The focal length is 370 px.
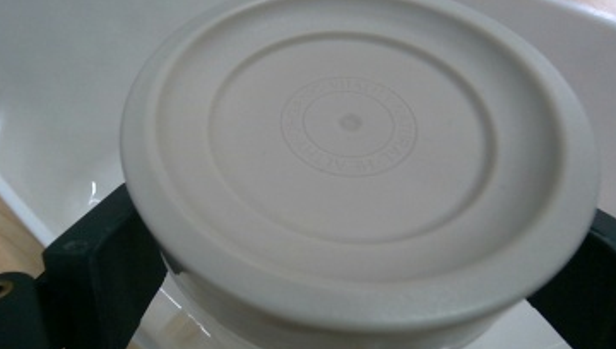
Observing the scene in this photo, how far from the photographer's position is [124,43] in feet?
0.487

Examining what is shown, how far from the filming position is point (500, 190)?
0.067 meters

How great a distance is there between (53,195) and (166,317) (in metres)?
0.068

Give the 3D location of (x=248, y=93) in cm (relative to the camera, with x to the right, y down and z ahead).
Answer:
(-1.3, -1.8, 8.0)

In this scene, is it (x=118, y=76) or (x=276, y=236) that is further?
(x=118, y=76)

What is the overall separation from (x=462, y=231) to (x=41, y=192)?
148 mm

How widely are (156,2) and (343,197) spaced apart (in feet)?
0.432

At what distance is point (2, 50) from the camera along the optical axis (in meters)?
0.114

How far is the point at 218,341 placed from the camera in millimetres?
134

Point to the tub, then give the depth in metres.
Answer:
[40, 72], 0.126 metres

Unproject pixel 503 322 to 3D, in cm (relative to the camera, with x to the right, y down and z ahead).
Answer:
(7.5, 5.7, 14.5)

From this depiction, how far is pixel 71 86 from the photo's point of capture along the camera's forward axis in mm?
138

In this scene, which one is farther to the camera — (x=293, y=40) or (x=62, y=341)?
(x=293, y=40)

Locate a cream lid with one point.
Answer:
(356, 146)

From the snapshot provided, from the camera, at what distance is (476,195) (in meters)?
0.068

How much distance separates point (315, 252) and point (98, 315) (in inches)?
1.57

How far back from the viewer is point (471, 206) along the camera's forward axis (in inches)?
2.62

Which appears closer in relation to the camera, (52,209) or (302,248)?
(302,248)

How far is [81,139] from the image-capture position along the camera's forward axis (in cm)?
15.3
